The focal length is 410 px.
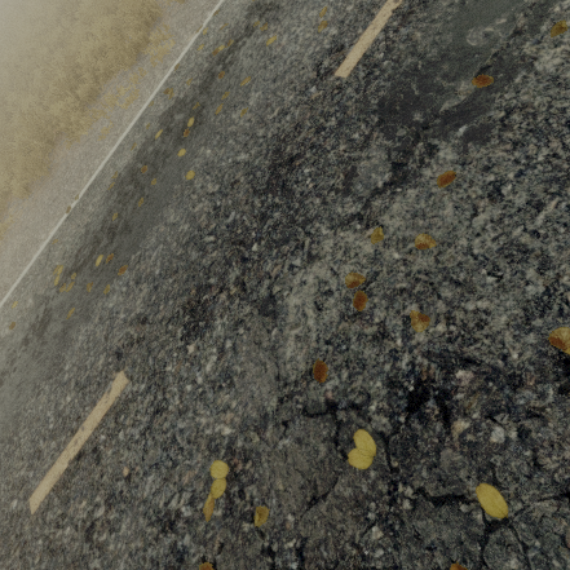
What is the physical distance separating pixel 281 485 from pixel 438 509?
0.96m

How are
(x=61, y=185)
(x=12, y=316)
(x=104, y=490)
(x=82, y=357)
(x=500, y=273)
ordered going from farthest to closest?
(x=61, y=185) → (x=12, y=316) → (x=82, y=357) → (x=104, y=490) → (x=500, y=273)

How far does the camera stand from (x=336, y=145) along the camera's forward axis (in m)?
3.48

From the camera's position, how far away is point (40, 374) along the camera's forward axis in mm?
4844

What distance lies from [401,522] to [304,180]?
250cm

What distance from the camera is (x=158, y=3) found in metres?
8.09

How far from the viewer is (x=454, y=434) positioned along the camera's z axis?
238 cm

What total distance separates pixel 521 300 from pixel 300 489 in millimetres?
1734

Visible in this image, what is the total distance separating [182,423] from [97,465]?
3.35 ft

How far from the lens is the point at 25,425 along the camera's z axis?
15.2ft

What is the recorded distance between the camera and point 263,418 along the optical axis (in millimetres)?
3024

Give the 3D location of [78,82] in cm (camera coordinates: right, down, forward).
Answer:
(-478, -469, 891)

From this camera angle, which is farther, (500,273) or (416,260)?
(416,260)

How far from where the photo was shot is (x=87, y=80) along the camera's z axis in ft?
26.7

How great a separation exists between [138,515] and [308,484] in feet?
4.89

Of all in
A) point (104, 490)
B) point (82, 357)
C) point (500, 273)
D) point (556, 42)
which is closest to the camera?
point (500, 273)

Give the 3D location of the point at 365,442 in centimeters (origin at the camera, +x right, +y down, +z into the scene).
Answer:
(47, 91, 260)

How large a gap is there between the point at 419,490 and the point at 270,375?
3.84 feet

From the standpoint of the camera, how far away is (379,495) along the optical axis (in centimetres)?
249

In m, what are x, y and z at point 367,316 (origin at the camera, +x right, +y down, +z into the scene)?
(0.55, 0.19, 2.84)

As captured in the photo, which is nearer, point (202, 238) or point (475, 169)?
point (475, 169)

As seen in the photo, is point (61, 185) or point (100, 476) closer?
point (100, 476)

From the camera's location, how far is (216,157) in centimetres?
442
